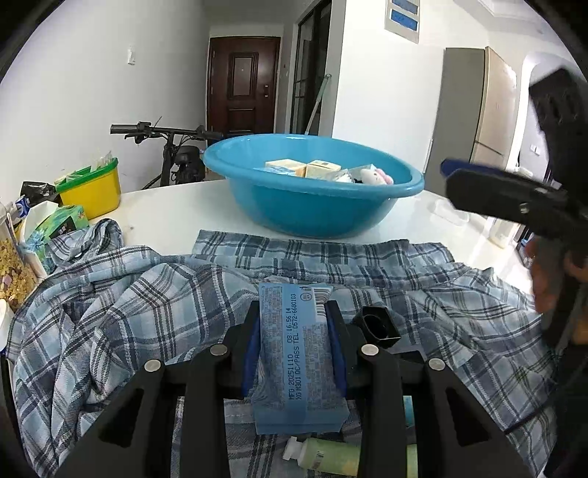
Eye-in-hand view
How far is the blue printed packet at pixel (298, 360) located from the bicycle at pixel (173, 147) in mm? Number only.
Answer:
868
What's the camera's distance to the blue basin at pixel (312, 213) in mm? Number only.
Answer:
250
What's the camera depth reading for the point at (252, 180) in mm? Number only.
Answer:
213
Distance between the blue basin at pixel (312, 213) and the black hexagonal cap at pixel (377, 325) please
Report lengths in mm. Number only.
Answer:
143
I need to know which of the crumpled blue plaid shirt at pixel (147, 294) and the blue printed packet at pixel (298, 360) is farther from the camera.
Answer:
crumpled blue plaid shirt
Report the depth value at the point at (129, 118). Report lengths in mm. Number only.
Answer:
839
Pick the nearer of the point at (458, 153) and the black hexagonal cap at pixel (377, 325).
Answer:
black hexagonal cap at pixel (377, 325)
